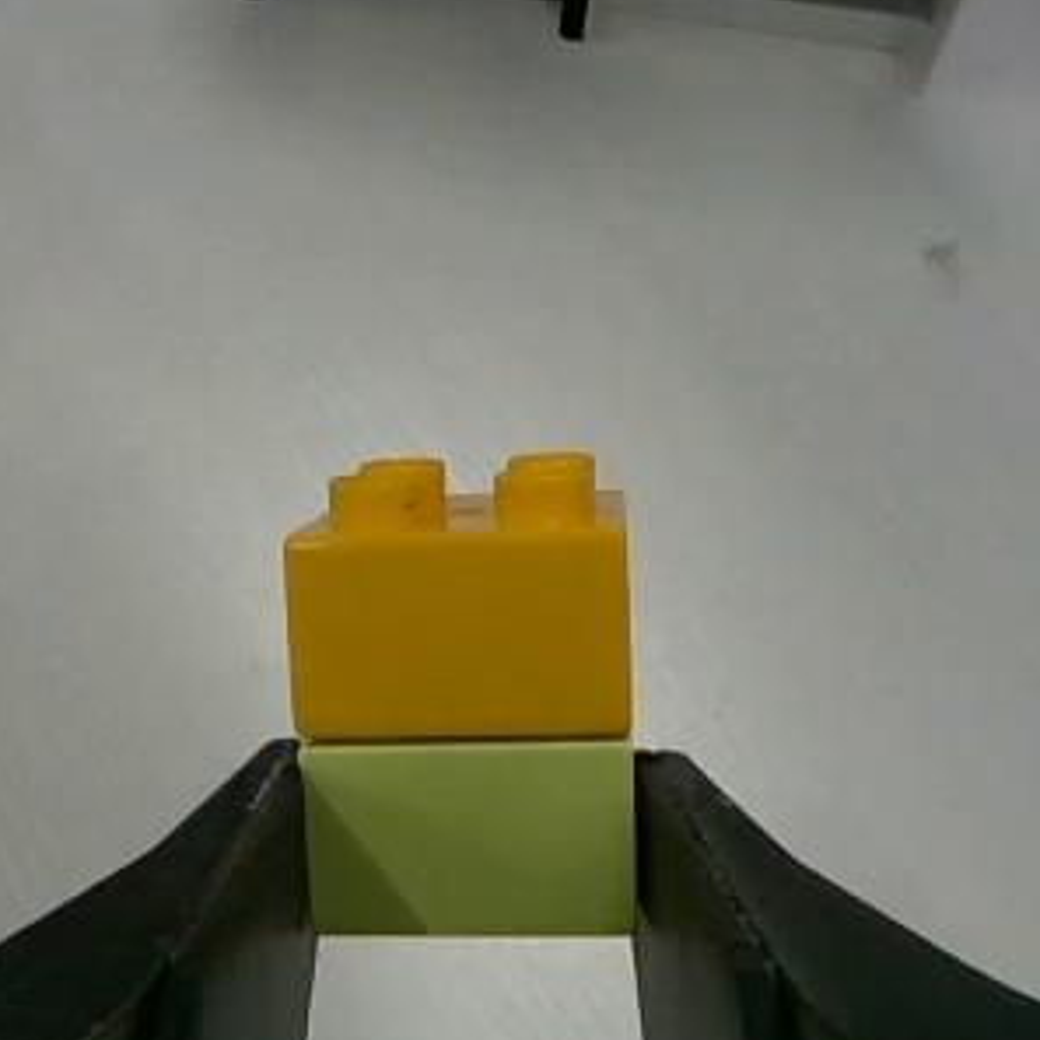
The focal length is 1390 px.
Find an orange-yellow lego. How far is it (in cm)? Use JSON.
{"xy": [449, 614], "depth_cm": 12.7}
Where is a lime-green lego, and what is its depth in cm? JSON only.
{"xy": [477, 835], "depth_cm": 13.0}
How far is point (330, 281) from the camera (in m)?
0.375
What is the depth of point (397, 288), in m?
0.375
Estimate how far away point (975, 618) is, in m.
0.336
